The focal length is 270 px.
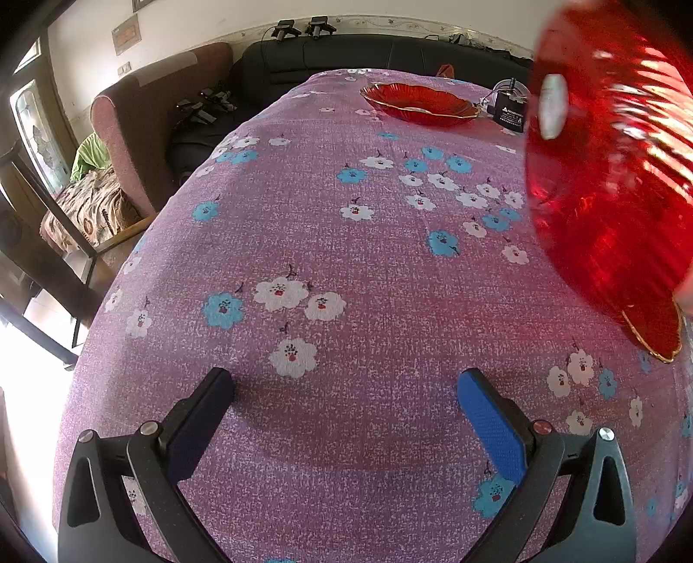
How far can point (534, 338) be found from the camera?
0.394 feet

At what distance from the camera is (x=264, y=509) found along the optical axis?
7.6cm

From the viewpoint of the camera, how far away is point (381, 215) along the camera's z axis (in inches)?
6.77

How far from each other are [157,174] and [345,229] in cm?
123.2

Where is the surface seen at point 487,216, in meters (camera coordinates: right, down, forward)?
(0.107, -0.057, 0.175)

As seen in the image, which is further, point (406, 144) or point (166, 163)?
point (166, 163)

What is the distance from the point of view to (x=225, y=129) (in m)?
0.934

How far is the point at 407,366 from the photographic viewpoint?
0.114m

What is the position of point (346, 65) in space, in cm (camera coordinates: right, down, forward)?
(0.2, -115.9, 99.7)

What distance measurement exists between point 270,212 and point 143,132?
1133 mm

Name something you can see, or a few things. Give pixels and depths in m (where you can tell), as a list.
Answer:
- red plate [420,104]: 0.318 m
- blurred red dish [615,173]
- purple floral tablecloth [329,243]: 0.155 m

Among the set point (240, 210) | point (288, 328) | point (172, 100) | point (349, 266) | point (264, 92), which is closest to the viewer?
point (288, 328)

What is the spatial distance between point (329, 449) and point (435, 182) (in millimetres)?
201

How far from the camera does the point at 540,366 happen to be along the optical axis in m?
0.111

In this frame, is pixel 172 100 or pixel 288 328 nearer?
pixel 288 328

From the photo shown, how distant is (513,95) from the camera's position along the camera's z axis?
0.268 meters

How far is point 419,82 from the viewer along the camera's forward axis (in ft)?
1.355

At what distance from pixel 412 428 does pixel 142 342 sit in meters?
0.142
